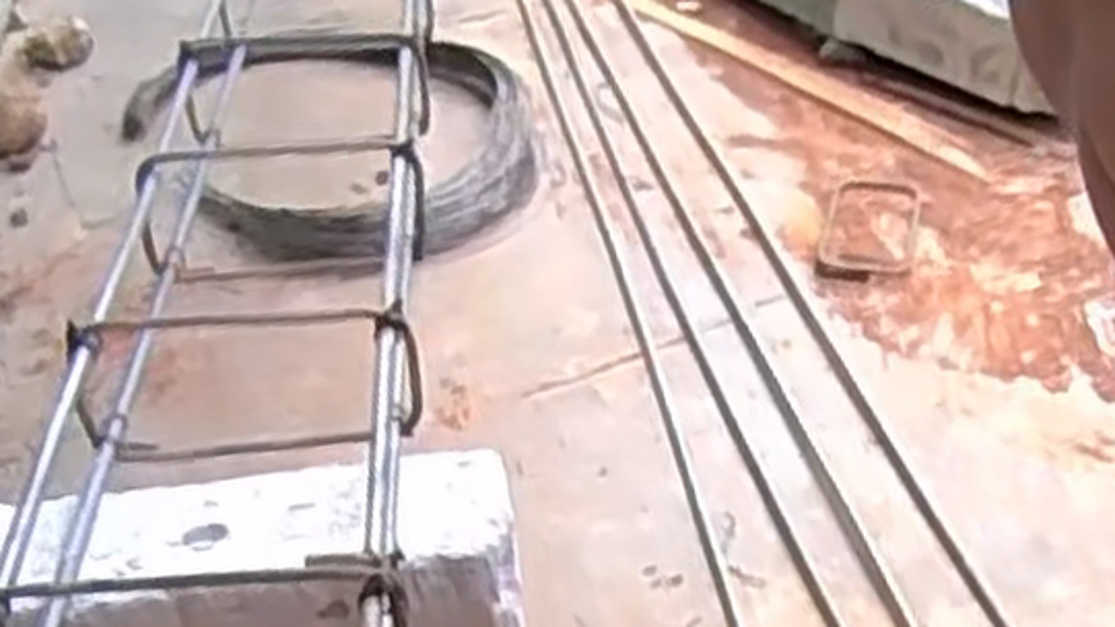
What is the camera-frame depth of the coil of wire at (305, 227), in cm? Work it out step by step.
Edge pixels: (123, 134), (536, 137)
Real size across the view ≈ 35.1 cm
Size in pixels = √((536 − 123)² + (137 − 134)²) = 413 px
Focal length ≈ 1500 px
Distance from the camera = focal length × real size ÷ size in pixels = 1500 × 35.1 ÷ 413 = 127.5 cm
